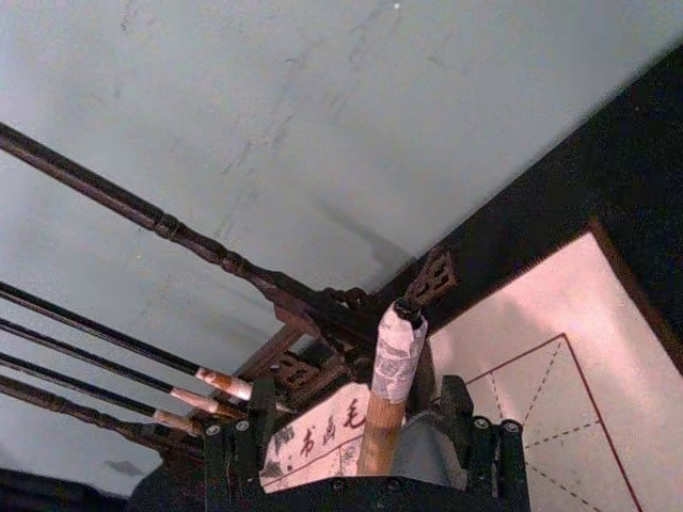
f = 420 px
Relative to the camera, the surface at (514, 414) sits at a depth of 23 cm.
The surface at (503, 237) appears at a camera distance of 31 cm.
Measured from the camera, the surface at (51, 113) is 32 cm away.
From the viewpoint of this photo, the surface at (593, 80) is 29 cm away.
